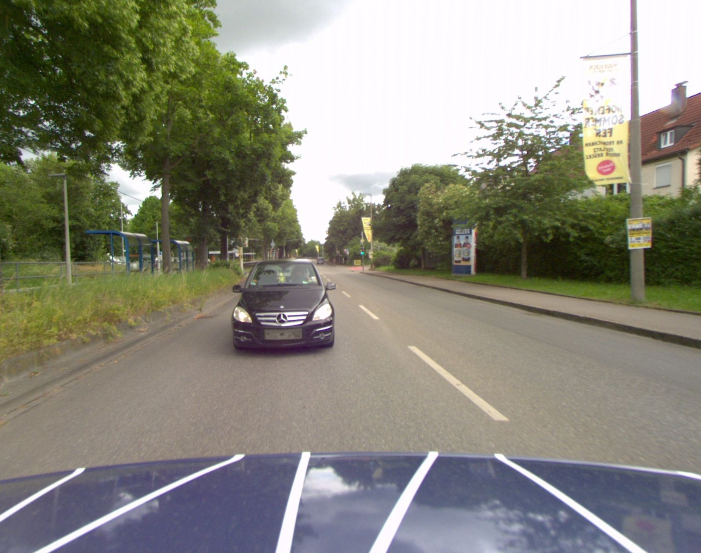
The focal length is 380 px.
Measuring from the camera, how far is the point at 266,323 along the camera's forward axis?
590 centimetres

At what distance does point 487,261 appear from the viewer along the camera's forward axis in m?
27.7

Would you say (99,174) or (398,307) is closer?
(99,174)

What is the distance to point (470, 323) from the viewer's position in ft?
33.3

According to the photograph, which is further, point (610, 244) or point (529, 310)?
point (610, 244)

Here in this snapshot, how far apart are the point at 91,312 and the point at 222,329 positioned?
3.27 m

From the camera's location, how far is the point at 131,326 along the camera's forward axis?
24.3 feet

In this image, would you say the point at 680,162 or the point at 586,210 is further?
the point at 680,162

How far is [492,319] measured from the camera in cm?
1086

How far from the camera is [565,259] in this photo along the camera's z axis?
19717 millimetres

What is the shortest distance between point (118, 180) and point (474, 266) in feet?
139

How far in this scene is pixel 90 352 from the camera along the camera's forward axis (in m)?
5.97

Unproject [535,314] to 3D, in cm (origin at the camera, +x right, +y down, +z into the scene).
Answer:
(524, 108, 1163)

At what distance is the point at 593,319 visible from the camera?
1026 cm

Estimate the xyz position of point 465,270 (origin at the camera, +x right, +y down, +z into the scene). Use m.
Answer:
(6.96, -0.42, 24.38)

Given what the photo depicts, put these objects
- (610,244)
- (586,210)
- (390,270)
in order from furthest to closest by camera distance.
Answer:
1. (390,270)
2. (586,210)
3. (610,244)

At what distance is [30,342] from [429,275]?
87.2 ft

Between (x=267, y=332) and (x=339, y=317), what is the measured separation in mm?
5113

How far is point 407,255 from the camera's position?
142 ft

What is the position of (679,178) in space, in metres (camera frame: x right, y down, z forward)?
(17.48, -5.34, 22.43)

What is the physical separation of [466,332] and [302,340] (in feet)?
13.4

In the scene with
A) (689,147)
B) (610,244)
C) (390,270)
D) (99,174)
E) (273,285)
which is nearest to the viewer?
(273,285)

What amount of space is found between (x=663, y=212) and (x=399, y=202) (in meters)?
19.8
